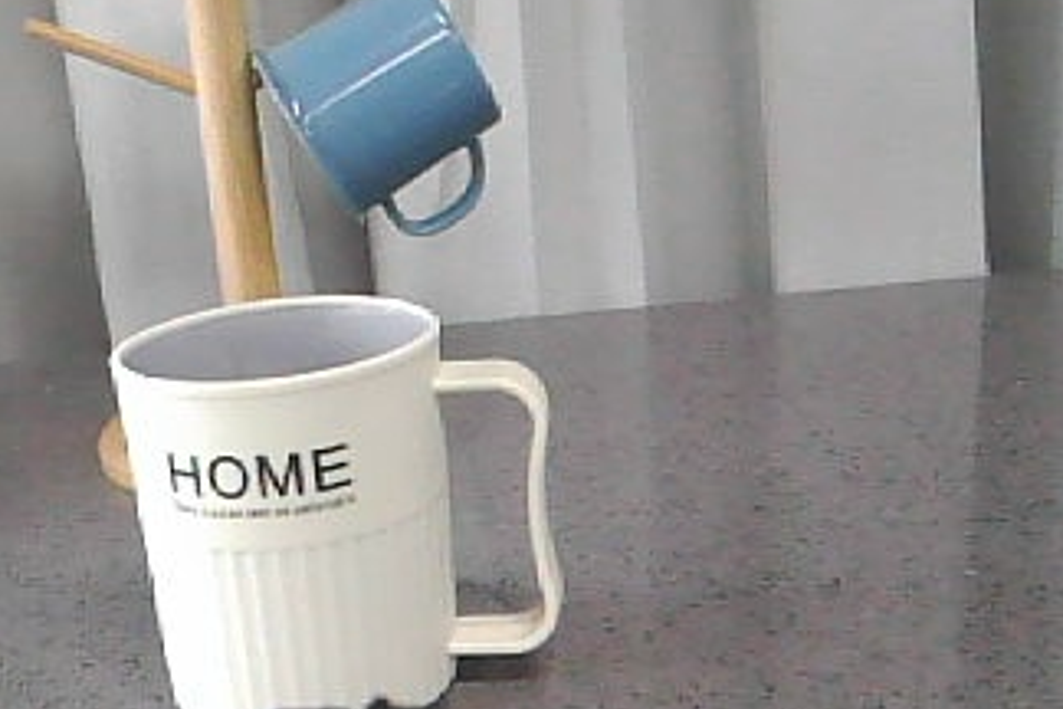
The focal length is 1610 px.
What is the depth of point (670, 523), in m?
0.509
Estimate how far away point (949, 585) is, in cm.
44.5
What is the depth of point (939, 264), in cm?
73.9
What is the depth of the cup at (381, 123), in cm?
57.8
